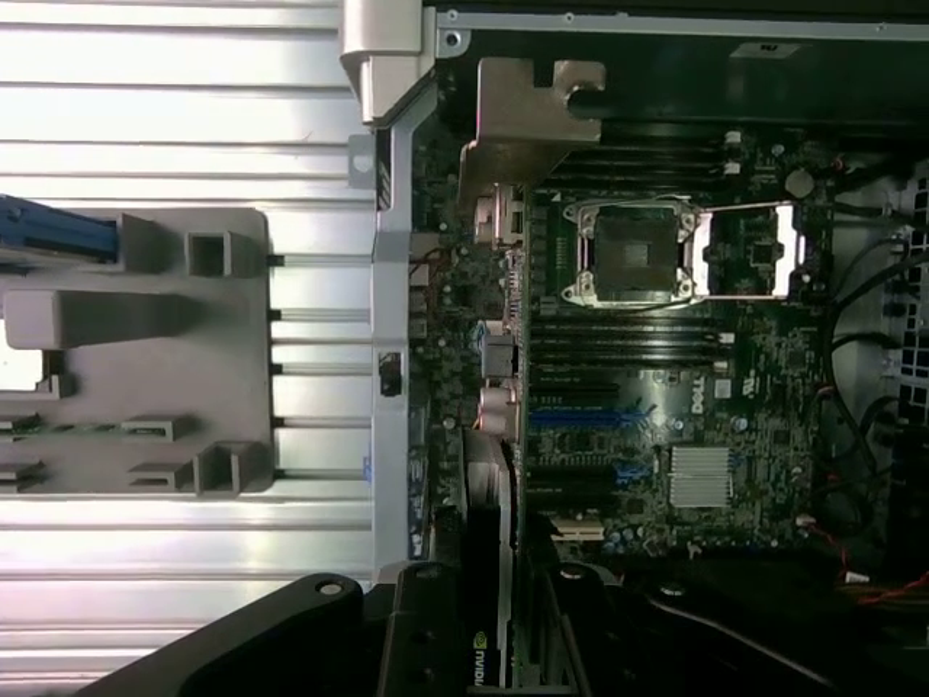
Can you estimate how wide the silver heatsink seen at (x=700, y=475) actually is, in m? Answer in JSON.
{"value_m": 0.043}
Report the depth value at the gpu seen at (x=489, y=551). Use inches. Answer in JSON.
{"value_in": 5.2}
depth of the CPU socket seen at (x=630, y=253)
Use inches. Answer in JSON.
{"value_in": 15.7}
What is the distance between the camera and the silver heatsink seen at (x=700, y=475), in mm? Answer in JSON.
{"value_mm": 411}
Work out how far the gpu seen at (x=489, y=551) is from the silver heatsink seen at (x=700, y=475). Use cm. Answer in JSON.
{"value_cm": 32.6}
